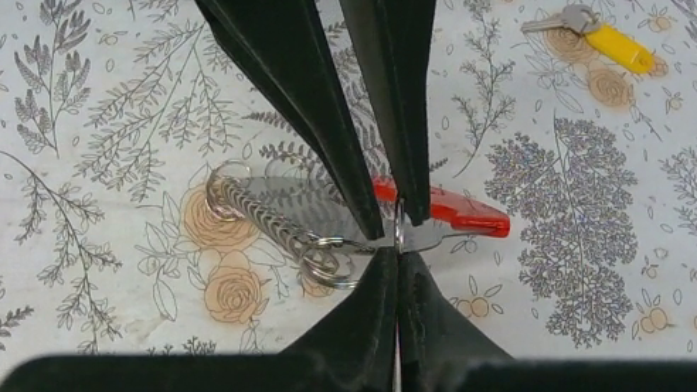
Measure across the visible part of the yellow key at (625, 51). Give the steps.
Real span ≈ 4.4 cm
Opposite edges: (593, 31), (651, 68)
Span in the image = √((651 − 593)² + (68 − 31)²) = 69 px
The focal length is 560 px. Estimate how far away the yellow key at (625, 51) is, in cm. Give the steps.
Distance from the camera = focal length × real span / span in the image = 560 × 4.4 / 69 = 35.7 cm
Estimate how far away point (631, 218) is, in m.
0.305
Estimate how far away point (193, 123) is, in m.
0.287
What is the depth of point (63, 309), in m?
0.243
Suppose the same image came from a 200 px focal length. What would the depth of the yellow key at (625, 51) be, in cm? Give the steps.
Distance from the camera = focal length × real span / span in the image = 200 × 4.4 / 69 = 12.8 cm
